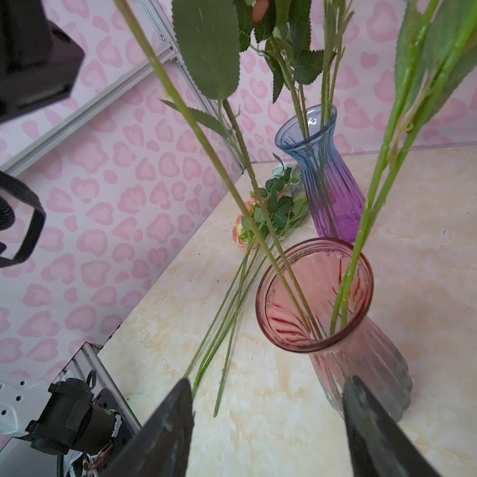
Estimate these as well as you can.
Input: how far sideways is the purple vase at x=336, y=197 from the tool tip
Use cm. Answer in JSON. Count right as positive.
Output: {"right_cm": 12.3}
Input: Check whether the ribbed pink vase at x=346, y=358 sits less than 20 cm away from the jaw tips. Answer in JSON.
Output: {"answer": true}
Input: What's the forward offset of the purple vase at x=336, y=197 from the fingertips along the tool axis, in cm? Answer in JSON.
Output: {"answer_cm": 36.7}
